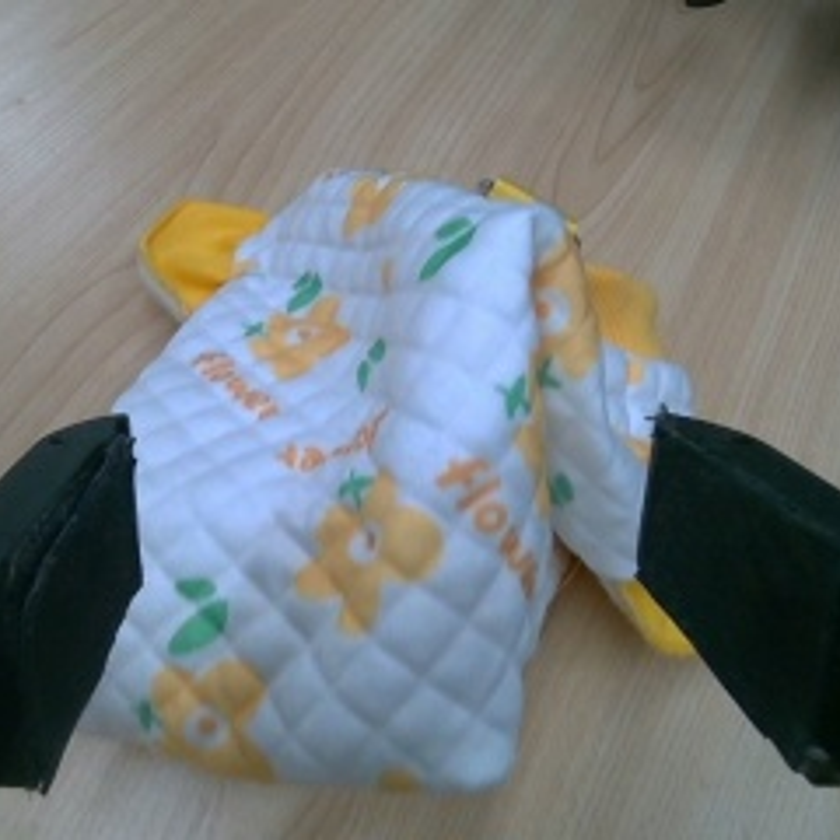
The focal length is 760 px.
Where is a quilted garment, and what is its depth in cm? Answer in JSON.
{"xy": [390, 407], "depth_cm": 14.8}
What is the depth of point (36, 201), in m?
0.274
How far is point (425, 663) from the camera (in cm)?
13.6
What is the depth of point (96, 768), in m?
0.182
